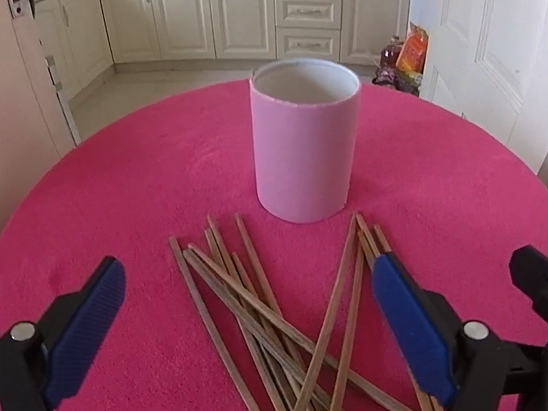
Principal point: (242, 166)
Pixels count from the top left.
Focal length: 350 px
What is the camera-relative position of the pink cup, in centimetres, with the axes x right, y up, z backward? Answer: (3.1, -1.0, -25.3)
